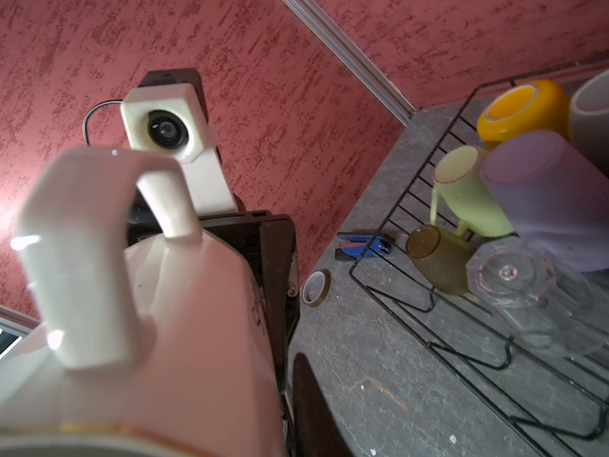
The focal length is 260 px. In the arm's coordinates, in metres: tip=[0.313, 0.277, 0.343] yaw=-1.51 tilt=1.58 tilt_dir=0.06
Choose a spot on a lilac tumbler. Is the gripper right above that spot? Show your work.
Lilac tumbler: at (569, 211)
Spot straight below the gripper: (279, 374)
Error right in the picture ≈ 0.156 m
Error up in the picture ≈ 0.139 m
Picture right, in the arm's axes = (cos(yaw), sin(yaw)) = (cos(-1.51), sin(-1.51)) = (0.061, -0.998)
Picture up, in the arm's axes = (-sin(yaw), cos(yaw)) = (0.998, 0.061)
Move = error right * picture right + error up * picture up = 0.156 * (0.061, -0.998) + 0.139 * (0.998, 0.061) = (0.148, -0.147) m
Target = tip + move = (0.313, 0.277) + (0.148, -0.147) = (0.461, 0.130) m
Distance to move = sqrt(0.148^2 + (-0.147)^2) = 0.209 m
Lined up (within 0.02 m)? 0.209 >= 0.02, so no
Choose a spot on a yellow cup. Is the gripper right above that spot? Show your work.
Yellow cup: at (459, 186)
Spot straight below the gripper: (279, 374)
Error right in the picture ≈ 0.131 m
Error up in the picture ≈ 0.237 m
Picture right, in the arm's axes = (cos(yaw), sin(yaw)) = (cos(-1.51), sin(-1.51)) = (0.061, -0.998)
Picture up, in the arm's axes = (-sin(yaw), cos(yaw)) = (0.998, 0.061)
Move = error right * picture right + error up * picture up = 0.131 * (0.061, -0.998) + 0.237 * (0.998, 0.061) = (0.245, -0.116) m
Target = tip + move = (0.313, 0.277) + (0.245, -0.116) = (0.558, 0.161) m
Distance to move = sqrt(0.245^2 + (-0.116)^2) = 0.271 m
Lined up (within 0.02 m)? 0.271 >= 0.02, so no
